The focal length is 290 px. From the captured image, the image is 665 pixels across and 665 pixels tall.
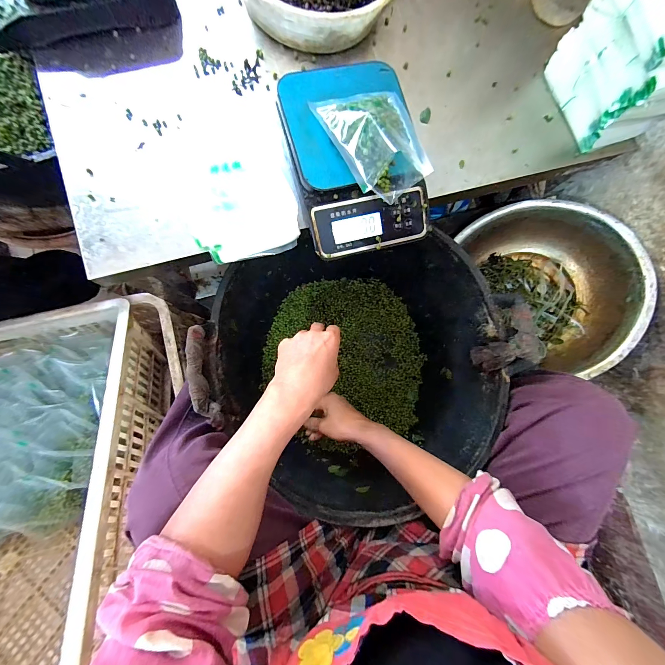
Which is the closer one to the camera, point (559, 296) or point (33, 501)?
point (33, 501)

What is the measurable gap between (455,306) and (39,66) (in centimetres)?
67.3

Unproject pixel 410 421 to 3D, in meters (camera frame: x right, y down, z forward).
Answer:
(0.154, 0.176, 0.570)

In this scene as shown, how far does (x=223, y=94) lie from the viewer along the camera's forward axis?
1.228ft

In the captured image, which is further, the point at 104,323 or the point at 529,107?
the point at 104,323

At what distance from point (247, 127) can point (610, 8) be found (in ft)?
1.538

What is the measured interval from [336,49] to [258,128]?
0.162m

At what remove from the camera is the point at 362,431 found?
42.2cm

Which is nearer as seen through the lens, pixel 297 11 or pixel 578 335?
pixel 297 11

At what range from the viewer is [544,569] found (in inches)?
9.41

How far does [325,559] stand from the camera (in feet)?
1.222

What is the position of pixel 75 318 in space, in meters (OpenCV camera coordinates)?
(-0.432, -0.023, 0.486)

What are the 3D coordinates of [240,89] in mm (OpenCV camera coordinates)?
(-120, -318, 379)

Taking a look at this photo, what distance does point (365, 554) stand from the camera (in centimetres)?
38.3

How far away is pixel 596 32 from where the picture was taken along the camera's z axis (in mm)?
374

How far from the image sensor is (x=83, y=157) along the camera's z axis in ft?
1.135

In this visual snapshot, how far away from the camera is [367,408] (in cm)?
57.9

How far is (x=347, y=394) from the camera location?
58.8cm

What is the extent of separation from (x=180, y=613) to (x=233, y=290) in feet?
1.203

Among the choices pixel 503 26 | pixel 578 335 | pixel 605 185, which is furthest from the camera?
pixel 578 335

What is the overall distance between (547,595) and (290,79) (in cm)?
55.2

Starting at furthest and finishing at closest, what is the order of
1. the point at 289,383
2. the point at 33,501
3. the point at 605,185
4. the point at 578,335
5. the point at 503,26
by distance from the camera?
the point at 578,335 → the point at 605,185 → the point at 503,26 → the point at 33,501 → the point at 289,383

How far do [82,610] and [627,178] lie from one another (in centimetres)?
92.1
